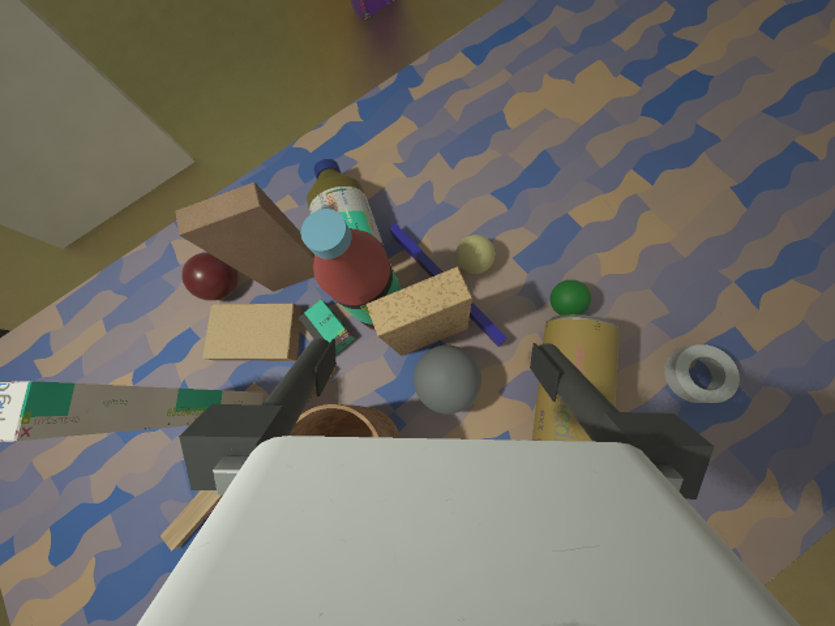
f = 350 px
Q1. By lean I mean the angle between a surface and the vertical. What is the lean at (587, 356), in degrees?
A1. 86 deg

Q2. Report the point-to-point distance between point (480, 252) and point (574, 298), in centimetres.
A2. 10.4cm

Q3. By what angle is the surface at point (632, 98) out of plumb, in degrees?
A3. 90 deg

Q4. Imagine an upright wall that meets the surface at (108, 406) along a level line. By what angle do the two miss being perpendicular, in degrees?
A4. 90 deg

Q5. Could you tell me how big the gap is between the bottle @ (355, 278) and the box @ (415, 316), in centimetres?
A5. 0.5cm

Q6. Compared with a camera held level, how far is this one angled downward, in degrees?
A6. 74 deg

